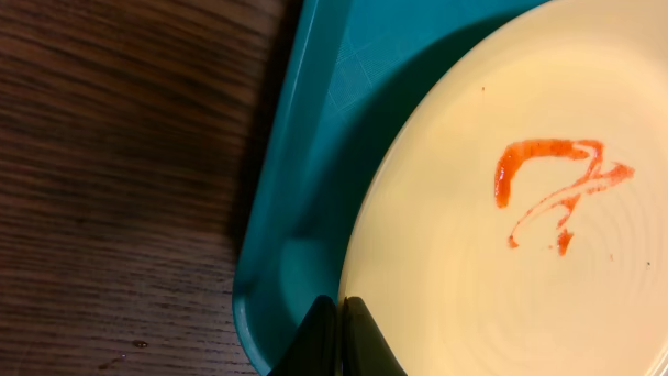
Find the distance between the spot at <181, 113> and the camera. That's 103 mm.
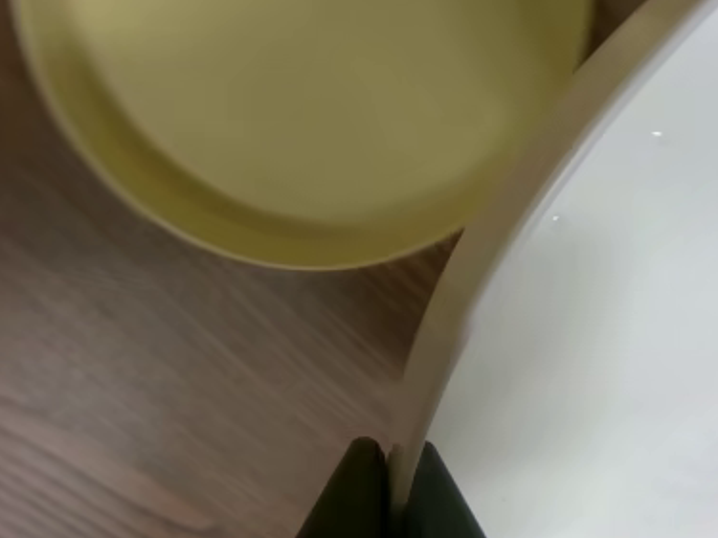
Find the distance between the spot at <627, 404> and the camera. That's 107 mm.
